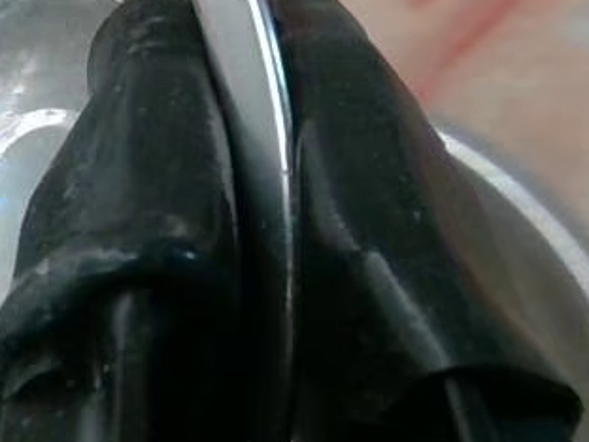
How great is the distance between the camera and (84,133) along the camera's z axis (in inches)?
2.49

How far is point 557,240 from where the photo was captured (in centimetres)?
17.6

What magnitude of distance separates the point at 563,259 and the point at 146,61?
13.0cm

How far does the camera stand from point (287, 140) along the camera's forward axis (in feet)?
0.21

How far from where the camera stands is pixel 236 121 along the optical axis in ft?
0.21

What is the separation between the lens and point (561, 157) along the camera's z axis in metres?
0.19

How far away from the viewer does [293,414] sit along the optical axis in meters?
0.07

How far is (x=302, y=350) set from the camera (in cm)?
6.4

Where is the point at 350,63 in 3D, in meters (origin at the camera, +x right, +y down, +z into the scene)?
(0.005, -0.014, 0.067)

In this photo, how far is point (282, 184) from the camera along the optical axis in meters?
0.06

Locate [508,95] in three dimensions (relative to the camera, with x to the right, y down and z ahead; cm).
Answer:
(5.6, -3.4, 20.6)

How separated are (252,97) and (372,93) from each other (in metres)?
0.01

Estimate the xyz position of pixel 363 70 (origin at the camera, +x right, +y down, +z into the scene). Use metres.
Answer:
(0.006, -0.013, 0.066)

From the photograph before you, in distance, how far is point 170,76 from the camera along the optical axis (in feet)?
0.21
